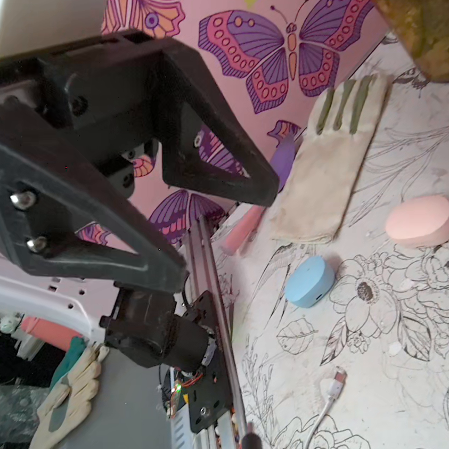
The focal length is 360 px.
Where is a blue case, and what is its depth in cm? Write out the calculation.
Pixel: (309, 281)
Edge pixels: (289, 301), (330, 263)
Apparent size = sqrt((330 - 289)^2 + (301 - 263)^2) = 56 px
Actual size ≈ 6.0 cm
Depth = focal length * actual size / apparent size = 360 * 6.0 / 56 = 38.6 cm
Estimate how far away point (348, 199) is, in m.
0.44
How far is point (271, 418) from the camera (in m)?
0.38
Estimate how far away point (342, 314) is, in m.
0.37
